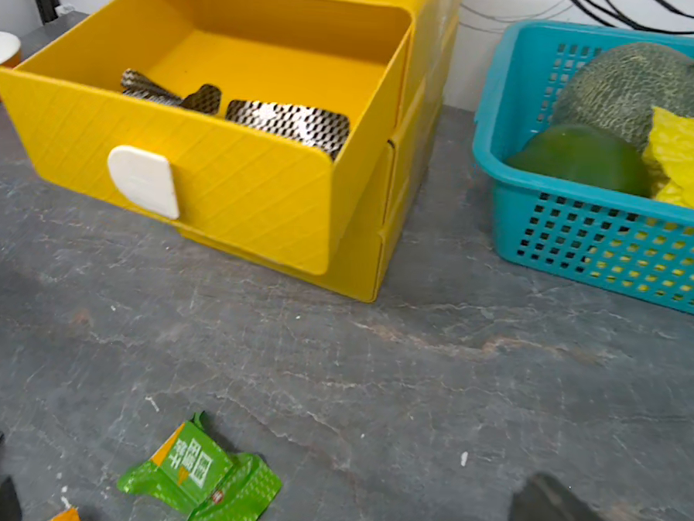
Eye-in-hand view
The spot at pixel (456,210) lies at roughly 50.5cm from the camera.
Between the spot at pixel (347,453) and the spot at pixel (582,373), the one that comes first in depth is the spot at pixel (347,453).
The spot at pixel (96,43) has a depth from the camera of 28.5cm.
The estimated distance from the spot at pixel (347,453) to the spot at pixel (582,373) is 17.6cm.
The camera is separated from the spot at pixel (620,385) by 39.7cm.
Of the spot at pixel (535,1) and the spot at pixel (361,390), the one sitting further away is the spot at pixel (535,1).
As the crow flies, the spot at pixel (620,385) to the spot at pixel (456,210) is 18.3cm.
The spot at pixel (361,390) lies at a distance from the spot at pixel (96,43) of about 27.5cm.
